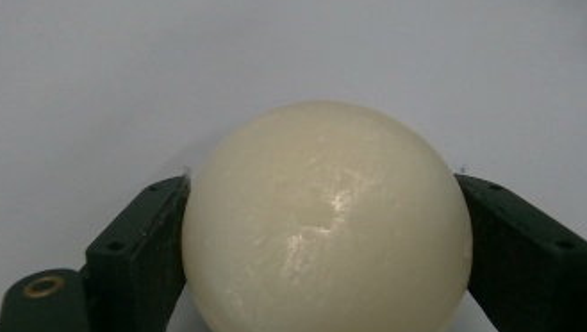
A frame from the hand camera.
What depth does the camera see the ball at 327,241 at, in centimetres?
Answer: 7.1 cm
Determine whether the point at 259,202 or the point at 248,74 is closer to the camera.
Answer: The point at 259,202
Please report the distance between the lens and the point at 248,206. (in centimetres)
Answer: 7.5 cm
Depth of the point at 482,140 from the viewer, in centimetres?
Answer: 13.6 cm
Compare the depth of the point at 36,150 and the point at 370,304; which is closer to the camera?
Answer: The point at 370,304
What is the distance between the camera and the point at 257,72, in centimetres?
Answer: 14.2 cm
